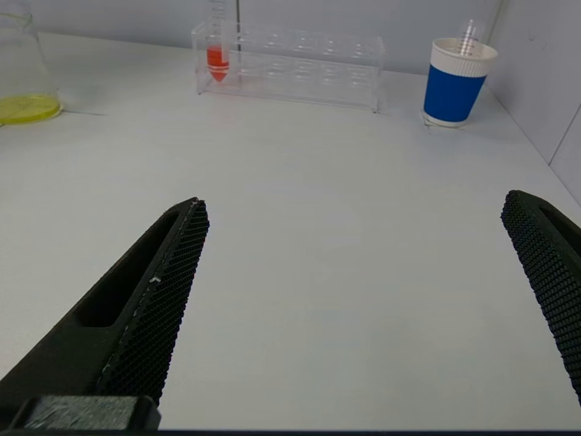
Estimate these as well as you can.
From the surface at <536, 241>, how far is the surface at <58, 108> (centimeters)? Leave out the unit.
49.8

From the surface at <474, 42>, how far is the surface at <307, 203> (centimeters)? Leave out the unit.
32.3

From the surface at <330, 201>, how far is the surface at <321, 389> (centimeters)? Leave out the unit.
17.7

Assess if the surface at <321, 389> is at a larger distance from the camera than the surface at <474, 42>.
nope

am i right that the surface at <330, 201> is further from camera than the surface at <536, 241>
yep

